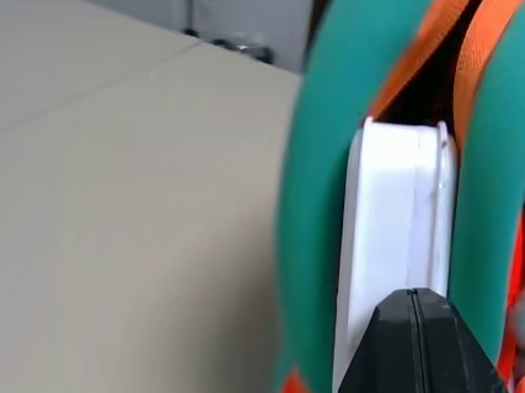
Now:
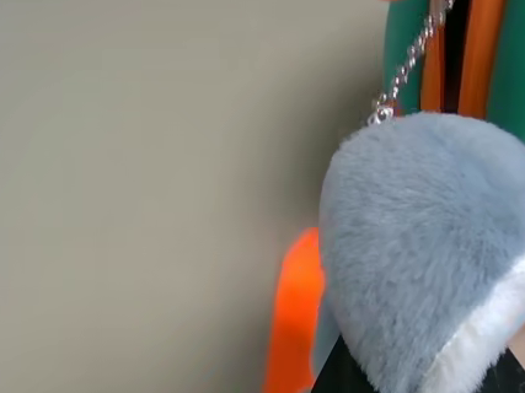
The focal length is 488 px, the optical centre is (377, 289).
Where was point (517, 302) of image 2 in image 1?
moved
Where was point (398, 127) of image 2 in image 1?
moved
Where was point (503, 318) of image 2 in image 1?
moved
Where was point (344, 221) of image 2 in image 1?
moved
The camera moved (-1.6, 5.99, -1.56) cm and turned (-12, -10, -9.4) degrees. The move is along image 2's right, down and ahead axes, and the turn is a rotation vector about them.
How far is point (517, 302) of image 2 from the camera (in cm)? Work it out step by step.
In image 1: it moved, so can't triangulate
Estimated depth ≈ 8.7 cm
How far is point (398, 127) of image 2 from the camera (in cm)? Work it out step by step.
In image 1: it moved, so can't triangulate
Estimated depth ≈ 9.5 cm
